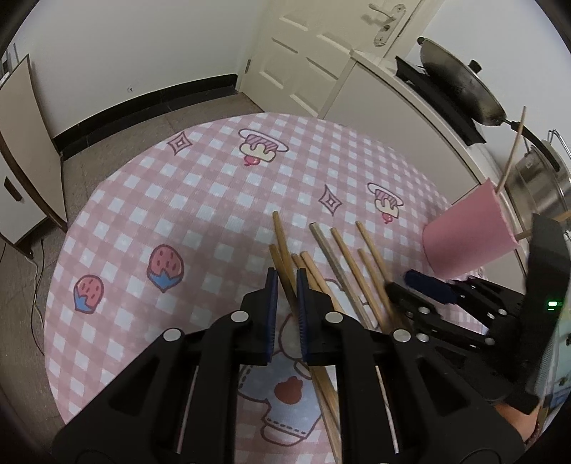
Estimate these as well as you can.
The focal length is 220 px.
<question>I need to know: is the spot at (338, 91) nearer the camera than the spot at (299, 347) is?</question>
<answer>no</answer>
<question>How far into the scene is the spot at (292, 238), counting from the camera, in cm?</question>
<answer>17.4</answer>
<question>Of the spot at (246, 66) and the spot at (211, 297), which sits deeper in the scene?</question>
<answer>spot at (246, 66)</answer>
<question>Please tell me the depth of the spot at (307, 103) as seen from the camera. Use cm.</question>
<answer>112.2</answer>
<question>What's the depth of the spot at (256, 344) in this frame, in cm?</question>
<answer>6.7</answer>
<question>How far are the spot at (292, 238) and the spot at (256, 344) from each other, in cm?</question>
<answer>11.2</answer>
